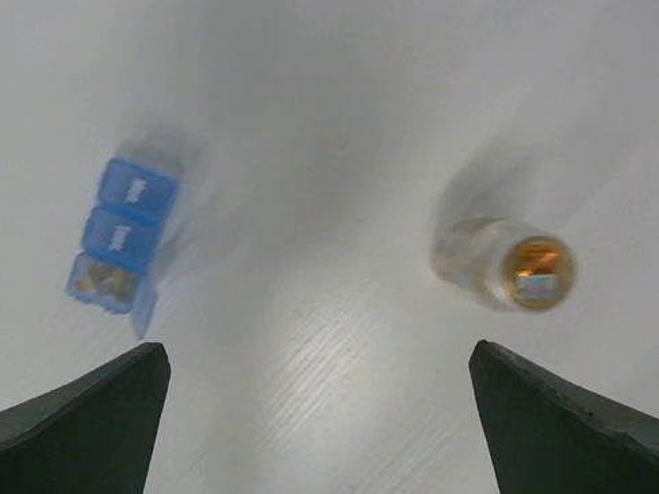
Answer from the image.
[INFO] gripper lateral delta to the blue pill organiser @ [110, 275]: left 12.3 cm
[INFO] remaining stroke from the fingertips to the blue pill organiser @ [110, 275]: 12.1 cm
